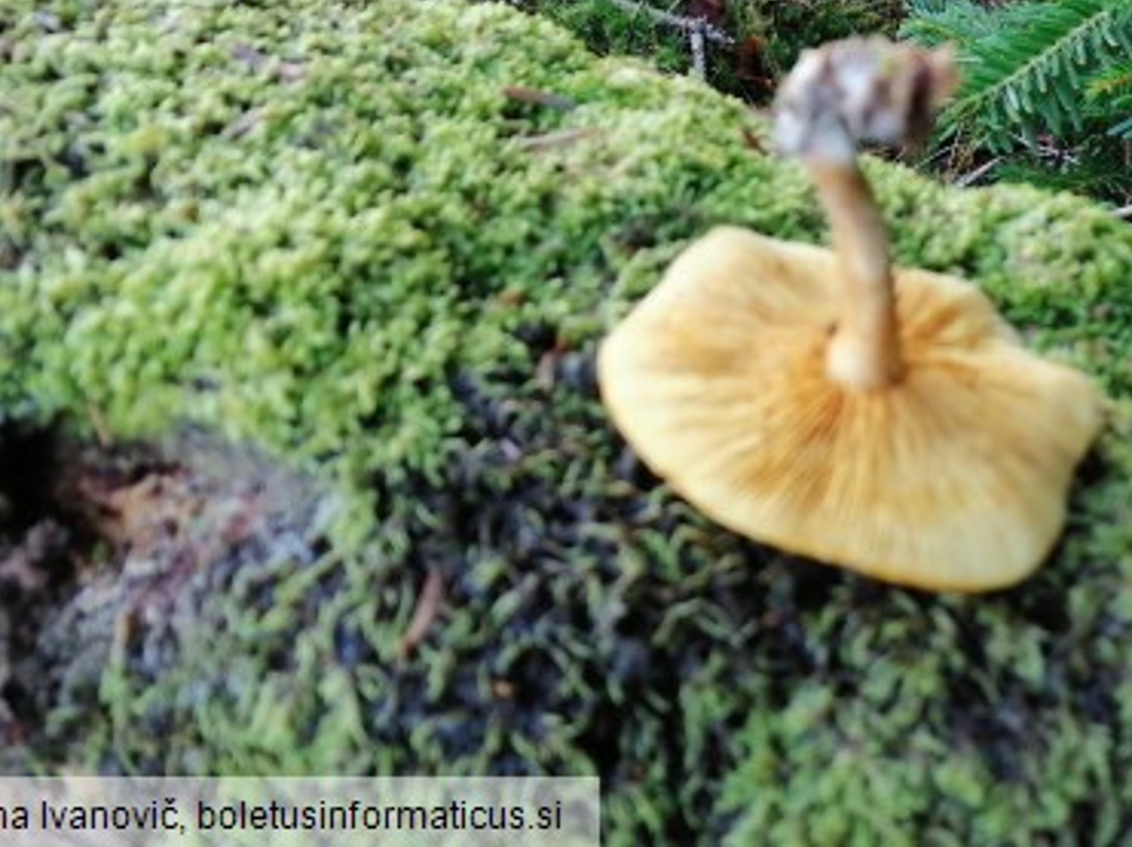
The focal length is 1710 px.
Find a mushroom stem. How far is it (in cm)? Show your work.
Pixel: (858, 279)
Endpoints: (839, 160), (876, 386)
Apparent span = sqrt((876 - 839)^2 + (386 - 160)^2) = 229 px
Actual span ≈ 2.5 cm
Depth = focal length * actual span / apparent span = 1710 * 2.5 / 229 = 18.7 cm
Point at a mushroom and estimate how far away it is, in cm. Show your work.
Pixel: (852, 371)
Endpoints: (778, 96), (962, 591)
Apparent span = sqrt((962 - 778)^2 + (591 - 96)^2) = 528 px
Actual span ≈ 5.8 cm
Depth = focal length * actual span / apparent span = 1710 * 5.8 / 528 = 18.8 cm
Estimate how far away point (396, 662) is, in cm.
19.0
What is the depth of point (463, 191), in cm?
22.5
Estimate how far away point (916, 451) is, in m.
0.19
